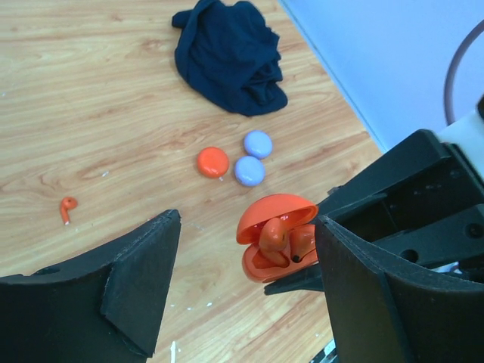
Input: How far into the scene is the orange-red puck, counting from the camera?
Output: around 17.3 in
Input: For this image, determine the depth of the orange charging case.
Output: around 6.1 in
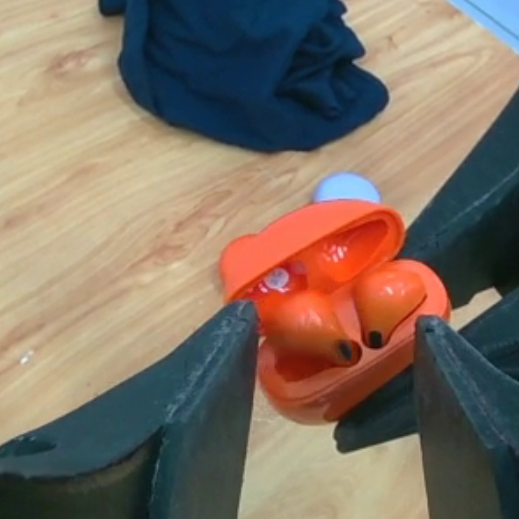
Input: How far into the scene is the orange charging case, counting from the camera?
Output: around 6.1 in
Input: For this image, determine the depth of the orange earbud @ column 391, row 291.
Output: around 6.1 in
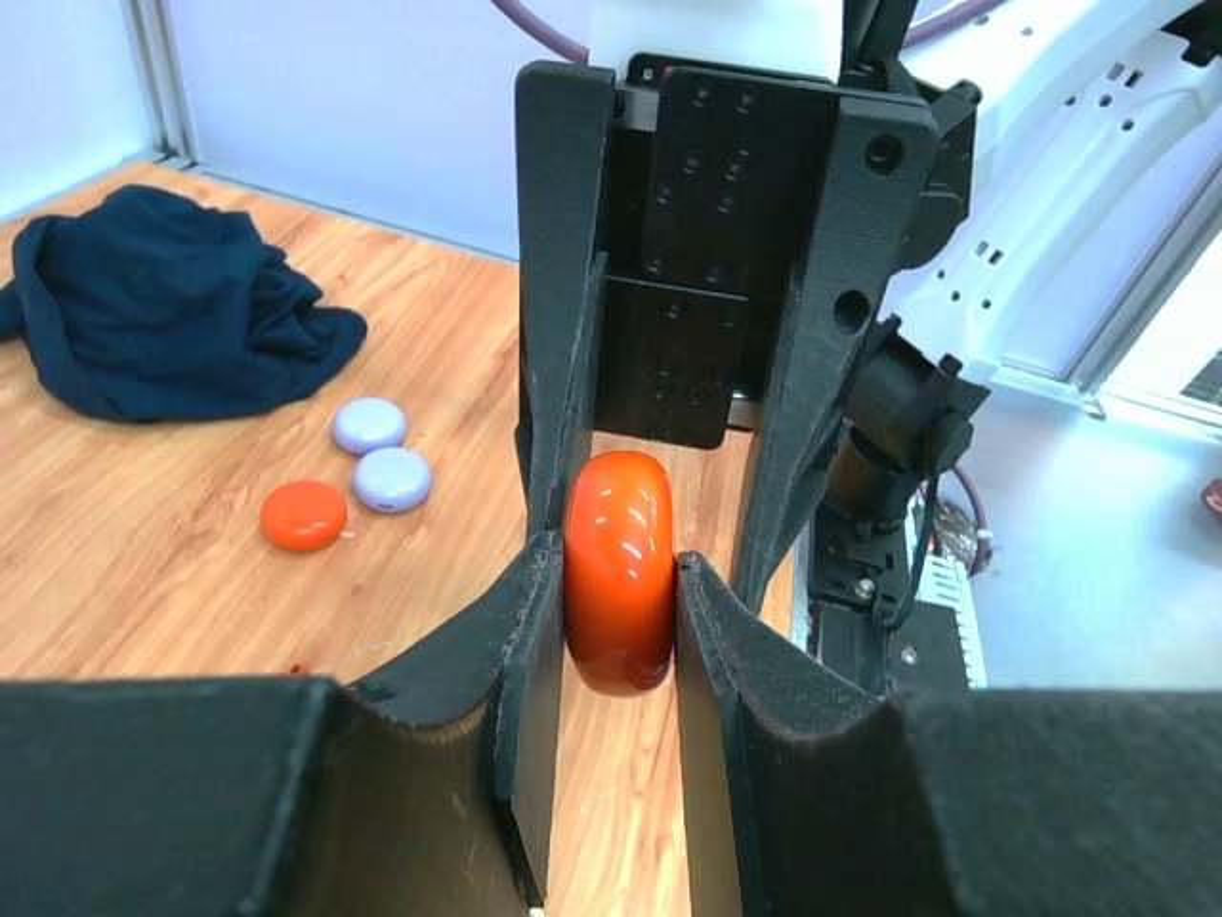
Input: How far into the scene is the orange-red puck @ column 302, row 514, counting from the camera?
Output: around 17.5 in
